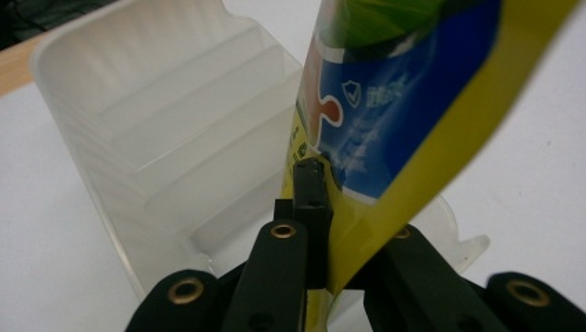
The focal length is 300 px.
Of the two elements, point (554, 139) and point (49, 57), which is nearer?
point (49, 57)

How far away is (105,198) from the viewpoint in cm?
13.7

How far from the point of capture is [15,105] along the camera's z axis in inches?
10.74

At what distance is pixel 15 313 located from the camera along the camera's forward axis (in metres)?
0.198

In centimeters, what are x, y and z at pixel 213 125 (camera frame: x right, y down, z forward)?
(-5.7, -3.0, 21.6)

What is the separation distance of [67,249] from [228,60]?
7.11 inches

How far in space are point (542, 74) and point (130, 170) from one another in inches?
13.49

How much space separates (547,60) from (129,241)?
358 millimetres

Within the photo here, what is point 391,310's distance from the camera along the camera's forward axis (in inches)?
2.51

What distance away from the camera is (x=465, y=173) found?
22.7 centimetres

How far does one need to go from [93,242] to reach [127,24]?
15.5 cm

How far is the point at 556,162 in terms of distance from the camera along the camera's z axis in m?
0.228

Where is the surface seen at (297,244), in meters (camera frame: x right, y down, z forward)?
(0.001, 0.018, 0.069)

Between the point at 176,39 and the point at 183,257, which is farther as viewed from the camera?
the point at 176,39

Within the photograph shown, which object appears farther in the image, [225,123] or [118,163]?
[225,123]

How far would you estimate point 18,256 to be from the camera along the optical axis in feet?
0.703

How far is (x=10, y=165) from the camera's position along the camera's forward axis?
0.246 metres
